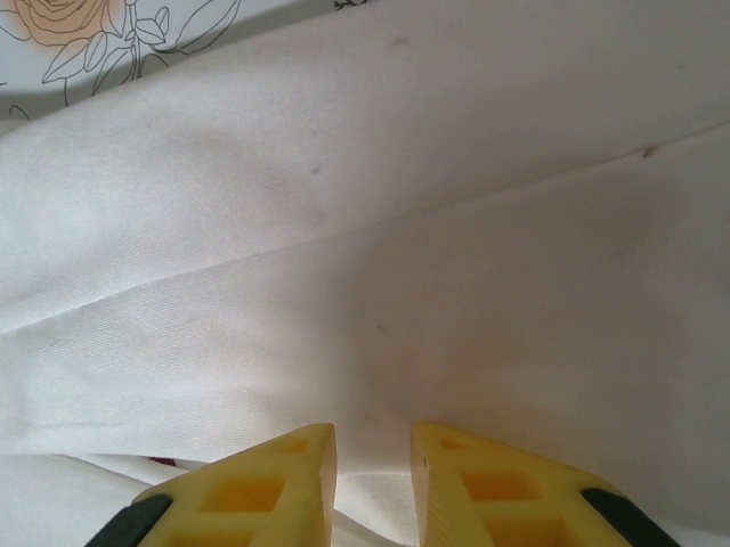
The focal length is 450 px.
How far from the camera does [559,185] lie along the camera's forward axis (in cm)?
7.9

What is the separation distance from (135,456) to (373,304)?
0.305 feet

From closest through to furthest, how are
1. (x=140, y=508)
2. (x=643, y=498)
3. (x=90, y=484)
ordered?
(x=140, y=508), (x=643, y=498), (x=90, y=484)

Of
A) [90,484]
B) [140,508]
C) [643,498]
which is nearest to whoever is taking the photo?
[140,508]

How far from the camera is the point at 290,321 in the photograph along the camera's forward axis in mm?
94

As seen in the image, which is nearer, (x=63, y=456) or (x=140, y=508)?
(x=140, y=508)

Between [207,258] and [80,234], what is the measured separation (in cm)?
3.1

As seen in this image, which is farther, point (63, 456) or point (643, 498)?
point (63, 456)

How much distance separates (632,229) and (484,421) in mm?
46

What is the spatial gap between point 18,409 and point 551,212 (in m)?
0.139

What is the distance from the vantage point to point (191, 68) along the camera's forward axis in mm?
88

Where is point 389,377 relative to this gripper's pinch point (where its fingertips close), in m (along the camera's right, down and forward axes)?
(0.003, -0.014, -0.001)

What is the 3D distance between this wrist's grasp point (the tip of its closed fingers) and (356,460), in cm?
1.1

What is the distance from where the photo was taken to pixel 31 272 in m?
0.105

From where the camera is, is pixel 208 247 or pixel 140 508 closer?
pixel 140 508

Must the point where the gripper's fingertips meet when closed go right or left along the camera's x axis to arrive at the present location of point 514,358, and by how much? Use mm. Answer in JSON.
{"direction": "right", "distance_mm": 27}

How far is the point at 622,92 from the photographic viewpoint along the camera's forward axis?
74 millimetres

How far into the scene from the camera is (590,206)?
7.9 centimetres

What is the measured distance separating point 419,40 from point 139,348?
0.088 m

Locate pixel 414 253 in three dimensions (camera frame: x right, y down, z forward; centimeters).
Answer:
(0.9, -0.4, 8.7)

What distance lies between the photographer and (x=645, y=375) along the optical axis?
0.082 meters

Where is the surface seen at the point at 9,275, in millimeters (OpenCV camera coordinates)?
(-87, 1, 107)

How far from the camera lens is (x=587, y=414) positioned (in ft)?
0.278

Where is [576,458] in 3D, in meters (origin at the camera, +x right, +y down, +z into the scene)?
(0.041, 0.036, 0.087)

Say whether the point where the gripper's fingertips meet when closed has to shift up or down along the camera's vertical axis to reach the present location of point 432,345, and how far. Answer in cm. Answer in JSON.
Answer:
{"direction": "up", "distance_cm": 2.1}

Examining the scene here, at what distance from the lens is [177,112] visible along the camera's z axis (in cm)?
8.8

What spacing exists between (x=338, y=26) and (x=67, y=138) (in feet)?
0.205
